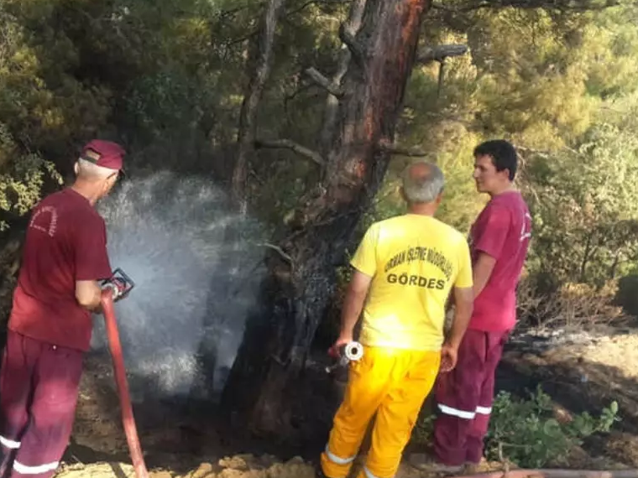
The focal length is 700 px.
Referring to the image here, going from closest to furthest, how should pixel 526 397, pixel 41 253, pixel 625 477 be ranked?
pixel 41 253 < pixel 625 477 < pixel 526 397

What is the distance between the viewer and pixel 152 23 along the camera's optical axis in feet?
37.8

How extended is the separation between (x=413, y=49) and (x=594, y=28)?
900 cm

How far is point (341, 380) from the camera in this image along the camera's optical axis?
755 cm

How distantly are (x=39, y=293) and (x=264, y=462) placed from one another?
2.13 metres

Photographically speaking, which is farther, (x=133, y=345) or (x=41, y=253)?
(x=133, y=345)

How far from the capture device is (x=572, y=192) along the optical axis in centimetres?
1284

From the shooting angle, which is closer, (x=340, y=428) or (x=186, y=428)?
(x=340, y=428)

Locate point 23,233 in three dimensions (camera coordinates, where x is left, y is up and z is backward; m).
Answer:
(4.30, 0.08, -10.59)

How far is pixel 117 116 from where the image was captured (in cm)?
1152

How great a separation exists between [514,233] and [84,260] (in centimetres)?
235

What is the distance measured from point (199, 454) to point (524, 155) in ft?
33.7

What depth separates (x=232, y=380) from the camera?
7411 millimetres

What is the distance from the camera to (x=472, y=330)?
4187mm

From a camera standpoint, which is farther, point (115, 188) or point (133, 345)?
point (115, 188)

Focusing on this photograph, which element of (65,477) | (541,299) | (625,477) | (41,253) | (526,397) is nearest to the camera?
(41,253)

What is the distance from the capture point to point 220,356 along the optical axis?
838 centimetres

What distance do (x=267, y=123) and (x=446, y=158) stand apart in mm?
3234

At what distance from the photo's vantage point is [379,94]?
5604 millimetres

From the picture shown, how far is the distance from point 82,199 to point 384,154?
3.07 metres

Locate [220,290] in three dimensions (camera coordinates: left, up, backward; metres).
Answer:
(1.26, -0.67, -9.16)

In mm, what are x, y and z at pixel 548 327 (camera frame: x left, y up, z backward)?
(-3413, -1317, -10232)

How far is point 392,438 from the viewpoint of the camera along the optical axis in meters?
3.57
